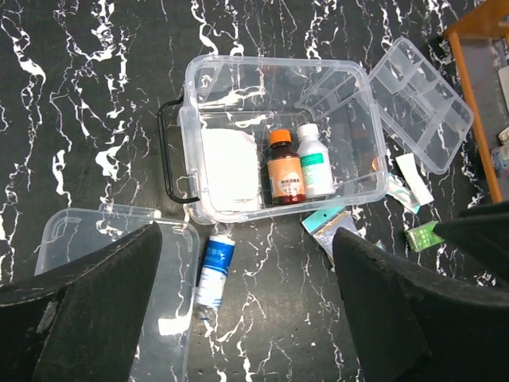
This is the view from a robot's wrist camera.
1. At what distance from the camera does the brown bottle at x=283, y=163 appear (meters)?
0.402 m
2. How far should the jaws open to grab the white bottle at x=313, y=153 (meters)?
0.037 m
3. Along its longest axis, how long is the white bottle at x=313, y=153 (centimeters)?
10.1 cm
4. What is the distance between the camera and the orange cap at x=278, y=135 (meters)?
0.415 m
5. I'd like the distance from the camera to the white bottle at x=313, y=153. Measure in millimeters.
417 mm
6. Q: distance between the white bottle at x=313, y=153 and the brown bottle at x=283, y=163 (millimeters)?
48 mm
